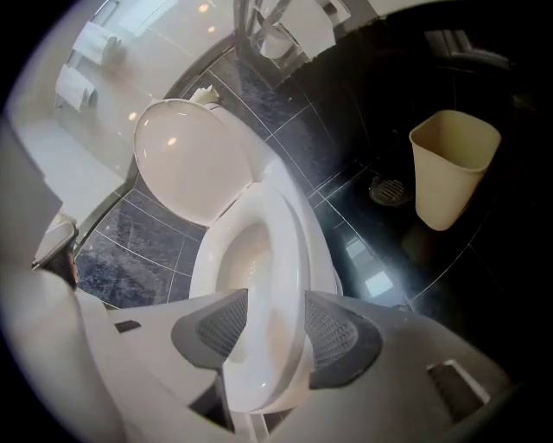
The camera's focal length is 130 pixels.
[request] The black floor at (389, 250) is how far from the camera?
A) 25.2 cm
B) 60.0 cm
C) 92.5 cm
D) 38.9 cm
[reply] D) 38.9 cm
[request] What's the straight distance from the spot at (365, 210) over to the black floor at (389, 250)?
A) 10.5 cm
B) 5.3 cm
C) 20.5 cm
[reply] C) 20.5 cm
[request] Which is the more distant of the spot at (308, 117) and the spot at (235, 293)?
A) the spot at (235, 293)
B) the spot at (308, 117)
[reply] B) the spot at (308, 117)
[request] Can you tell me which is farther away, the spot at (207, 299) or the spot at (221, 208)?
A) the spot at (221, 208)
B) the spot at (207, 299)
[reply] A) the spot at (221, 208)
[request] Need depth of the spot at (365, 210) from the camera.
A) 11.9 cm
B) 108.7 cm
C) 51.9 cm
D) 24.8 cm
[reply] C) 51.9 cm
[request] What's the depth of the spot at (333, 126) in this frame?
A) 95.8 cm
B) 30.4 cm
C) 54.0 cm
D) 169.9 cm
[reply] C) 54.0 cm
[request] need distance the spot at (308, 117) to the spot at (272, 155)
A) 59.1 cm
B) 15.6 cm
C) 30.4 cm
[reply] C) 30.4 cm
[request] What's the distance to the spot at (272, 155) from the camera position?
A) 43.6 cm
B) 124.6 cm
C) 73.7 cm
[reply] A) 43.6 cm
